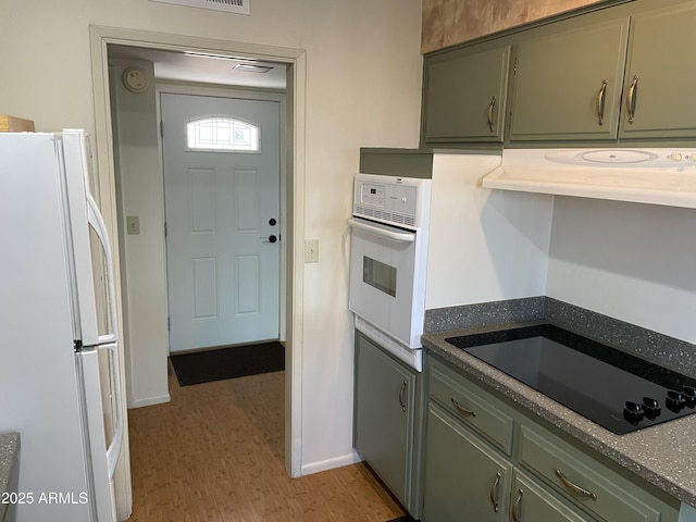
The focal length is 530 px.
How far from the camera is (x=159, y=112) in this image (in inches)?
154

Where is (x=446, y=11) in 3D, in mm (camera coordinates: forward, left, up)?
(2398, -446, 1130)

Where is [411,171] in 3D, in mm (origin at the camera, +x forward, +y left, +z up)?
(2170, -261, 368)

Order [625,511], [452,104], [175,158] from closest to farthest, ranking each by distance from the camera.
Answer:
1. [625,511]
2. [452,104]
3. [175,158]

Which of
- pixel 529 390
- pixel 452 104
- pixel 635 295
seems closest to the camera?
pixel 529 390

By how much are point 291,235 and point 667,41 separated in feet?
5.36

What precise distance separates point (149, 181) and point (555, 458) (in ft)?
8.87

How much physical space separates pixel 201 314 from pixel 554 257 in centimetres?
291

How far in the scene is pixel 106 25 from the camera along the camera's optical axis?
2.03m

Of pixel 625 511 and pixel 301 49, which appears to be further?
pixel 301 49

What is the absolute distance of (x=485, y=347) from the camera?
2084mm

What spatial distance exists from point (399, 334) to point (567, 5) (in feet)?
4.47

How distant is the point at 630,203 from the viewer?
79.0 inches

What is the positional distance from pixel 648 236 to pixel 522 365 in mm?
666

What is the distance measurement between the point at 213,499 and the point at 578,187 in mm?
2153

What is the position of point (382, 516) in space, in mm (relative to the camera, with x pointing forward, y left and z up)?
(2492, -161, -1200)

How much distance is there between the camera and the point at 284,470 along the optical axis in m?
2.82

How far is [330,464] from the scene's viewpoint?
2846 millimetres

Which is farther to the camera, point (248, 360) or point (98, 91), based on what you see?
point (248, 360)

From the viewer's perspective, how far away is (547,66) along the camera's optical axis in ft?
6.30

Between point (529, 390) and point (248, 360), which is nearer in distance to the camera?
point (529, 390)

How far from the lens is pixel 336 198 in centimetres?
256

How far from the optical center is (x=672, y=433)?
1.42m
